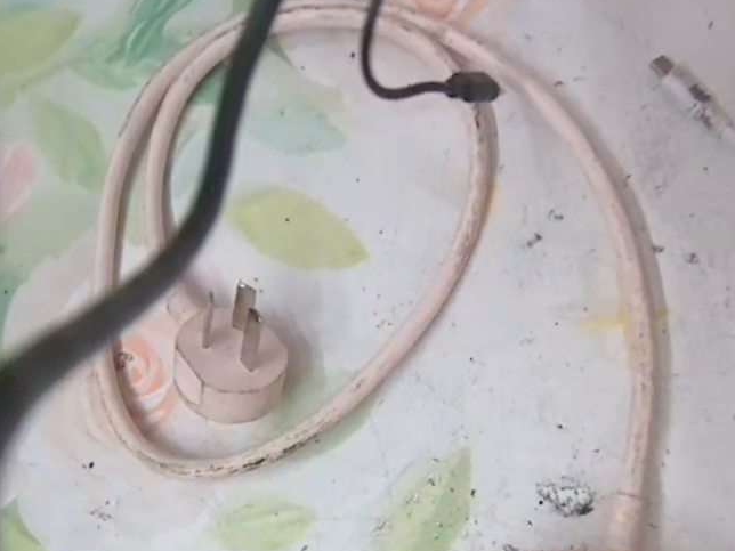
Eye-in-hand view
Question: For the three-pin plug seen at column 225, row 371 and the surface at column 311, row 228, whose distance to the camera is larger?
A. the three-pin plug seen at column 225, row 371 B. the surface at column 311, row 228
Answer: B. the surface at column 311, row 228

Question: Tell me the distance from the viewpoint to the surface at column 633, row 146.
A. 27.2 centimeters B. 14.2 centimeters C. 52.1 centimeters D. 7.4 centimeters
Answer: A. 27.2 centimeters

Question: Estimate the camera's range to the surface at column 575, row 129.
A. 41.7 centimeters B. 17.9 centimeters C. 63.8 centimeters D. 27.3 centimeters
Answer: D. 27.3 centimeters

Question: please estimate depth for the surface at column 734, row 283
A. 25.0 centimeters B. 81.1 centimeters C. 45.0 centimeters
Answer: A. 25.0 centimeters

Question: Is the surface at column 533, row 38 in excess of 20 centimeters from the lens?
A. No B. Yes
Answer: B. Yes

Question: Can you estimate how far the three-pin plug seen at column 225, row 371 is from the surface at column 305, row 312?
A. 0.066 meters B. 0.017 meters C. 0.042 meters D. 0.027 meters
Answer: C. 0.042 meters

